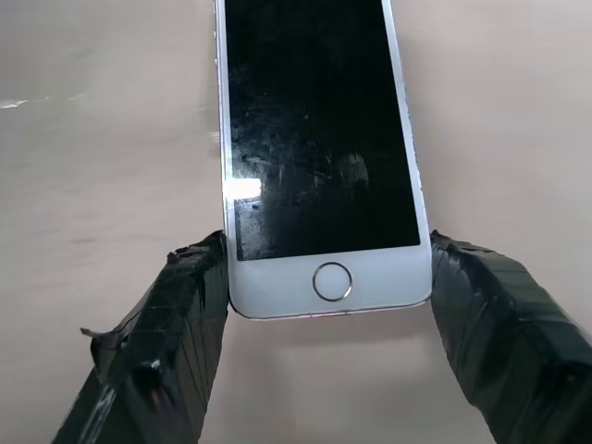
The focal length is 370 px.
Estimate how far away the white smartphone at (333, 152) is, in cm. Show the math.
Real size ~ 5.3 cm
Edges: (222, 160), (412, 147)
Size in the image = sqrt((412 - 222)**2 + (160 - 147)**2) = 190 px
Distance from the camera = focal length * real size / size in the image = 370 * 5.3 / 190 = 10.3 cm
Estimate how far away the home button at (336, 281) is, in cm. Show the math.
Real size ~ 1.0 cm
Edges: (313, 281), (351, 281)
Size in the image = 351 - 313 = 38 px
Distance from the camera = focal length * real size / size in the image = 370 * 1.0 / 38 = 9.7 cm
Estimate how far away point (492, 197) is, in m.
0.12
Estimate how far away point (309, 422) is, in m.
0.10
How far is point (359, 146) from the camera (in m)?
0.10
